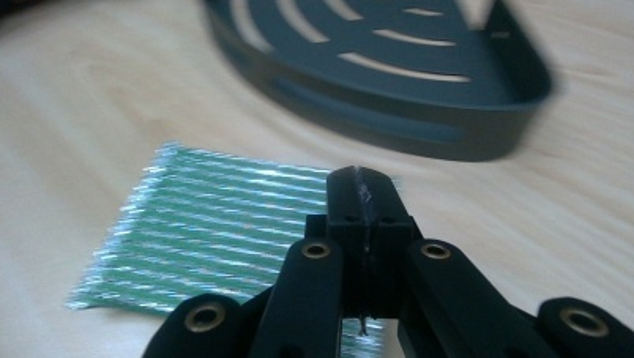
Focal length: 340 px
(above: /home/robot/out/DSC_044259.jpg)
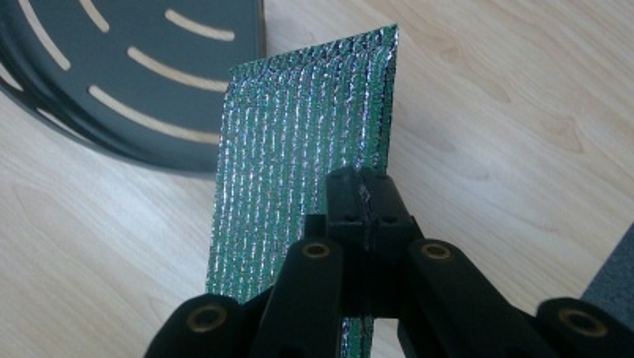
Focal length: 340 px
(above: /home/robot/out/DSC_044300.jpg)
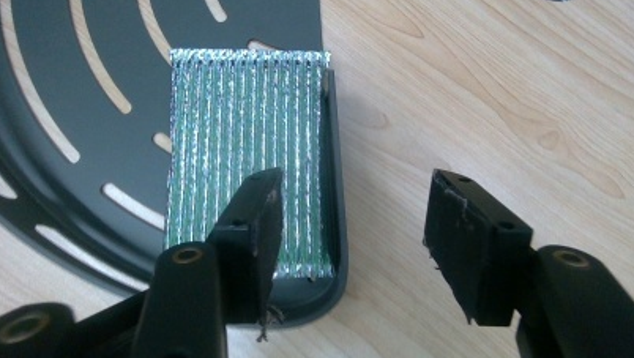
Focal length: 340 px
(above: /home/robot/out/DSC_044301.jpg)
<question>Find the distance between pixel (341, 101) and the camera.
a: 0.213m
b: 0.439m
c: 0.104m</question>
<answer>a</answer>
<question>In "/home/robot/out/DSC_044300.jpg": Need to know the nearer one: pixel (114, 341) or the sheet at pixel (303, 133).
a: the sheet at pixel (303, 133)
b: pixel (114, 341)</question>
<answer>a</answer>
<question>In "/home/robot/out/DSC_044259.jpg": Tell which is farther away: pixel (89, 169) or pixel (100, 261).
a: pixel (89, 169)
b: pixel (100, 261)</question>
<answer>a</answer>
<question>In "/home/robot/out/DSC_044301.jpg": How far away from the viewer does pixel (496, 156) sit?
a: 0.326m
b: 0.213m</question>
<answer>b</answer>
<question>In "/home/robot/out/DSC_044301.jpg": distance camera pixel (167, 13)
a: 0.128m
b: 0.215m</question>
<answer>b</answer>
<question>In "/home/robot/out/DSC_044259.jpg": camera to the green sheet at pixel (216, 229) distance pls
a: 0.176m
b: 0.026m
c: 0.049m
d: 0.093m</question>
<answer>a</answer>
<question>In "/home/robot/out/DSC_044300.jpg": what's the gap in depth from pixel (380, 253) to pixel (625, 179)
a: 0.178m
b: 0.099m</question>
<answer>a</answer>
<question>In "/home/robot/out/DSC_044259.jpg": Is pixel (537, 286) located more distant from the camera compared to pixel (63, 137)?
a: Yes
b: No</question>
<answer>b</answer>
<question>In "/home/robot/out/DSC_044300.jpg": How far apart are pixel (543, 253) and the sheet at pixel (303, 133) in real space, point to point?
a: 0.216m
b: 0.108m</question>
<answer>a</answer>
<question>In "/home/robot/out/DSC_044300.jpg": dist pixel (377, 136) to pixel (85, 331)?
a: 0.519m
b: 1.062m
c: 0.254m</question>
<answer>c</answer>
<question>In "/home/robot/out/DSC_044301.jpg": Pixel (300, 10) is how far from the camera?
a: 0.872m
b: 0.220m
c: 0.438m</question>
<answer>b</answer>
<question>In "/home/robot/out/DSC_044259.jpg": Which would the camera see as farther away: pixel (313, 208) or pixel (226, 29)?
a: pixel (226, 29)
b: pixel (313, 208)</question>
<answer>a</answer>
